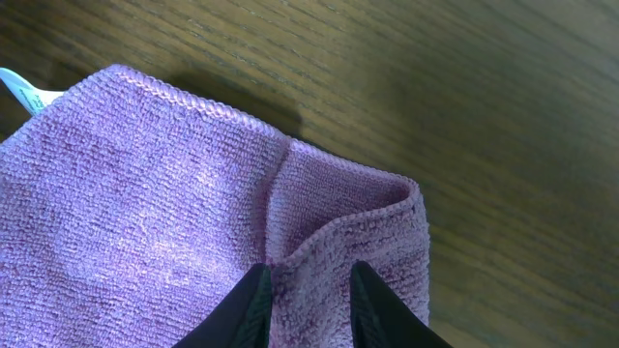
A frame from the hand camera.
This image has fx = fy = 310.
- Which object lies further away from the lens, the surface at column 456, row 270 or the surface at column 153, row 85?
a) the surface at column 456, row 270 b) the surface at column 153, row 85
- a)
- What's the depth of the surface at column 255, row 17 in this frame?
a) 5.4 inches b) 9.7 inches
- a)
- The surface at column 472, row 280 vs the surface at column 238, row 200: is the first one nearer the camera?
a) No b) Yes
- a)
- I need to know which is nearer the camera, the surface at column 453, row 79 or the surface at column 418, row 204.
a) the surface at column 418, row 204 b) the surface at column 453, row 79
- a)
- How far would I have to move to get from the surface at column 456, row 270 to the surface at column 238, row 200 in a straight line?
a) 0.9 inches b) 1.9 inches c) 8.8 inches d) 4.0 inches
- d)
